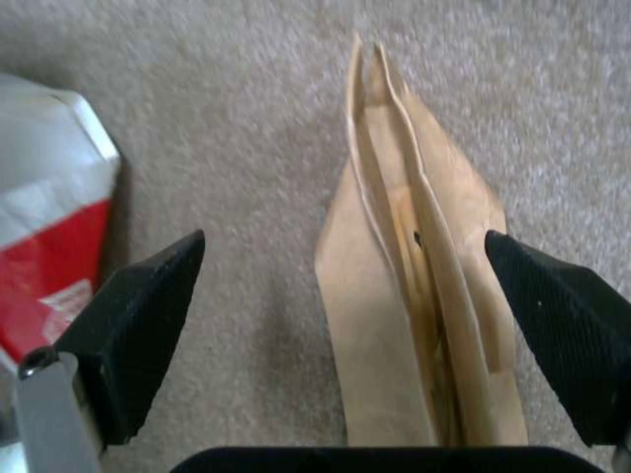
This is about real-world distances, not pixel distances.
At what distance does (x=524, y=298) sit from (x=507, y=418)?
0.089 metres

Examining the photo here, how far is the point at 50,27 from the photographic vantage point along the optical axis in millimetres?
206

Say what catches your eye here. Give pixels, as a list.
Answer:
- flattened brown bag [411,288]

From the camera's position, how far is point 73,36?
204 mm

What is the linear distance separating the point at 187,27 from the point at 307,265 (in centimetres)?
13.3

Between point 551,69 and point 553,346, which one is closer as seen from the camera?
point 553,346

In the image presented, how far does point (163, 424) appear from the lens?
188 millimetres

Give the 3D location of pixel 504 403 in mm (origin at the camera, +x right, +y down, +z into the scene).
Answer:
(94, 62, 161)

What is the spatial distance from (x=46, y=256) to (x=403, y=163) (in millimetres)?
182

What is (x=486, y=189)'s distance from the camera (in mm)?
167

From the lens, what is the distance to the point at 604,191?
17.6 centimetres

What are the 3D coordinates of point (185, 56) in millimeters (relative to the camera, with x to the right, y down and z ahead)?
(-81, -83, 197)

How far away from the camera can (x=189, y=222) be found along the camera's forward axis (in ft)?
0.629

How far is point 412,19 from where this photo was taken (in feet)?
0.618

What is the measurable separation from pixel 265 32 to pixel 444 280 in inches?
5.81

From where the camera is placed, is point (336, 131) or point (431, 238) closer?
point (431, 238)

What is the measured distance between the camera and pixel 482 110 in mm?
183

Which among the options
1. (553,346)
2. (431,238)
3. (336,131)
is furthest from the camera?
(336,131)
